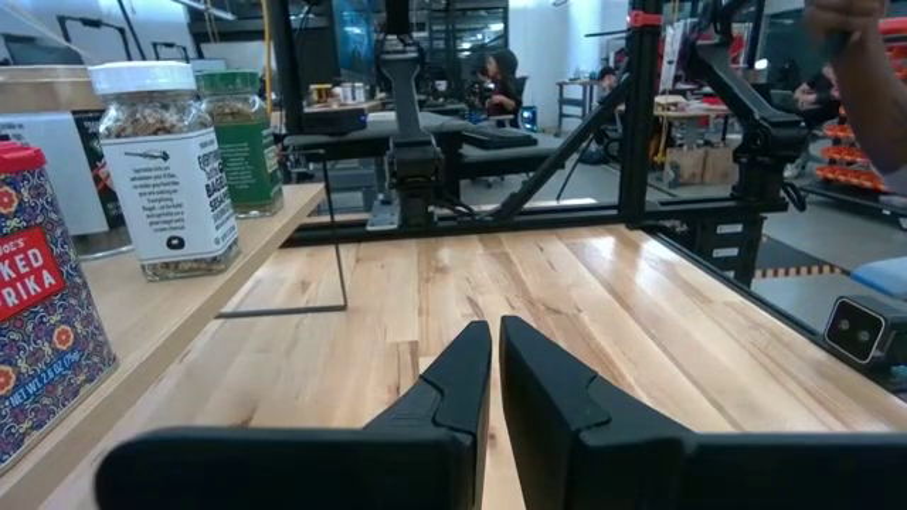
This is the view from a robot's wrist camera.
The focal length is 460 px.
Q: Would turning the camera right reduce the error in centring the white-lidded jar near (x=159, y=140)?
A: No
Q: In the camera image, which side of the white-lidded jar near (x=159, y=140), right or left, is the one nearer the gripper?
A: Right
